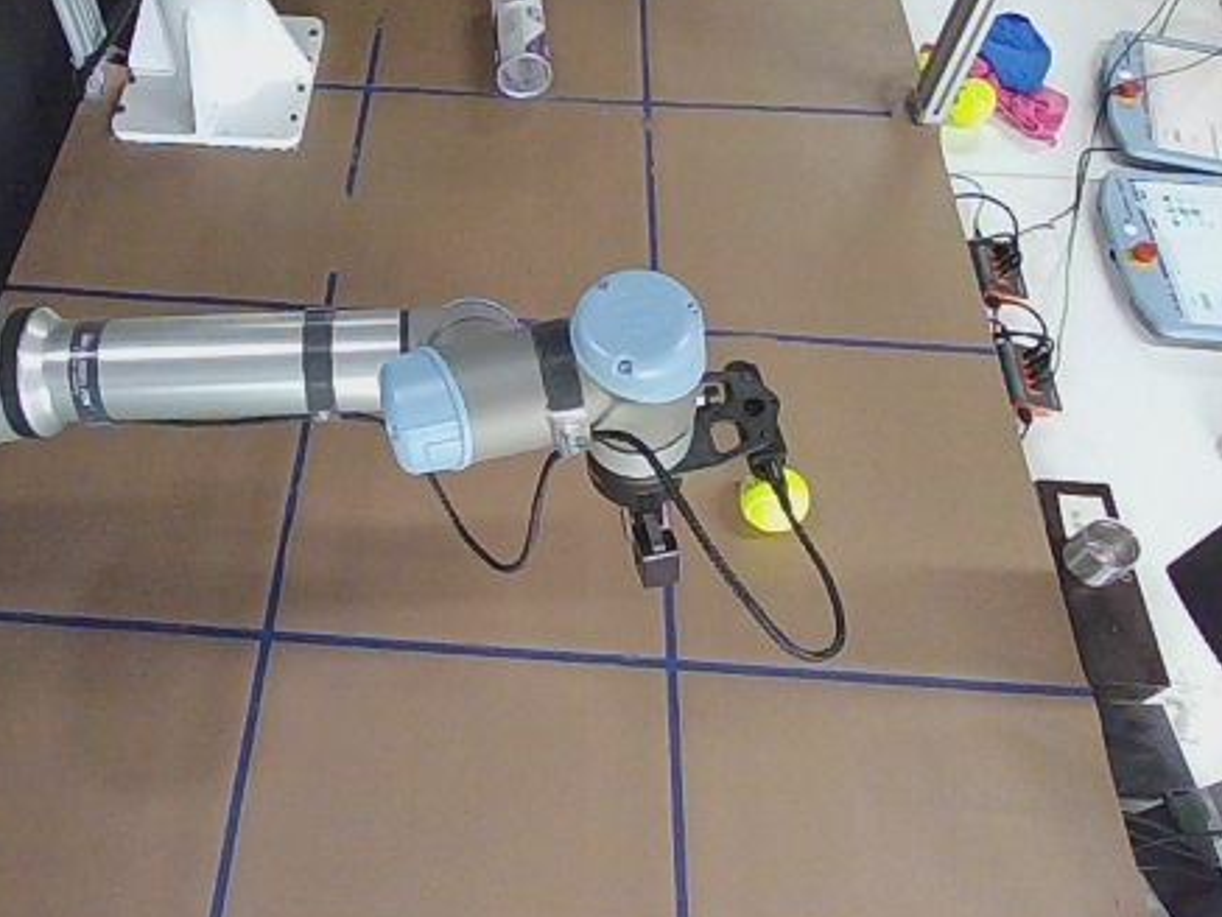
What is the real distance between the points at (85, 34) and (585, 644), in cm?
103.8
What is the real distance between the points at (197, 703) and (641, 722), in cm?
42.3
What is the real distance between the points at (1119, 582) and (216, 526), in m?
0.956
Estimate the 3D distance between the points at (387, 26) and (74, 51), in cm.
45.0
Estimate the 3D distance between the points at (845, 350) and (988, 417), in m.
0.168
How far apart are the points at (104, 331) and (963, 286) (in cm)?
102.6
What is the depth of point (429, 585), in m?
1.052
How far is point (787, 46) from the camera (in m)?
1.531
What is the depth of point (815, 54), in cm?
152.0
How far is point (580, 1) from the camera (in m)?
1.591
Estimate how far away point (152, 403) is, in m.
0.733
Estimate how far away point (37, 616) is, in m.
1.032
